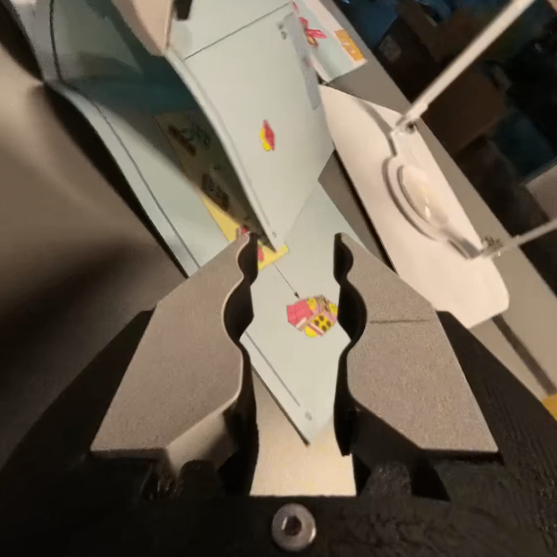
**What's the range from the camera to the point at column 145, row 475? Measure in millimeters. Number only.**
62

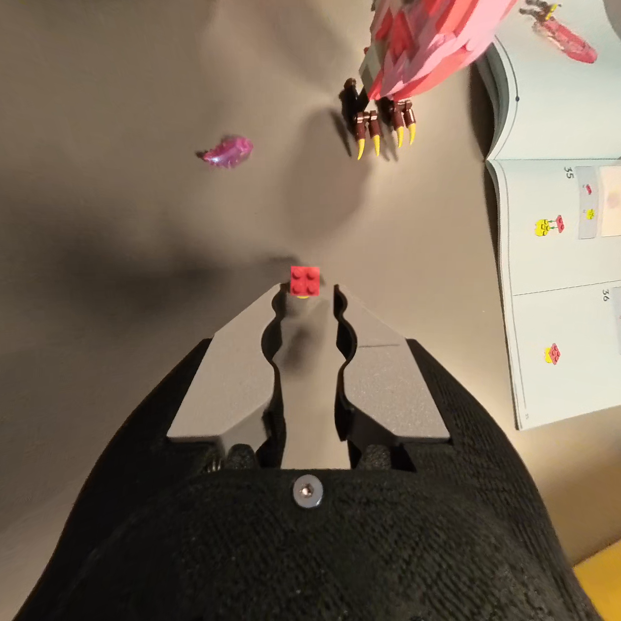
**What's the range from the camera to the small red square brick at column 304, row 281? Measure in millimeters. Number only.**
143

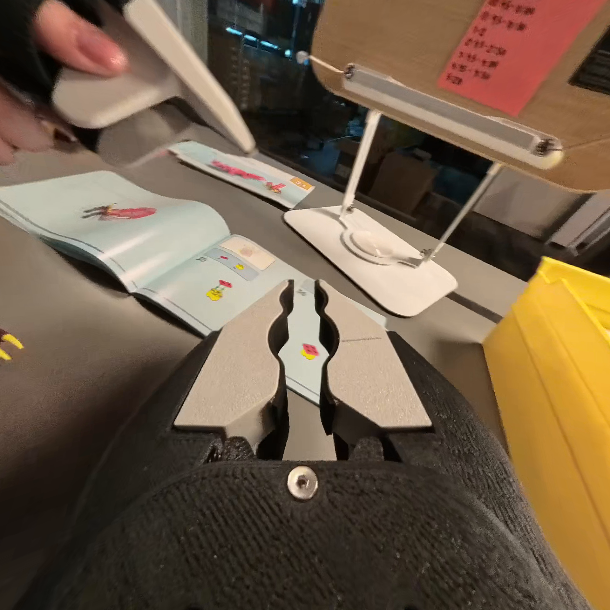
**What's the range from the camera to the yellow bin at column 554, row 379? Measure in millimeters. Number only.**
171

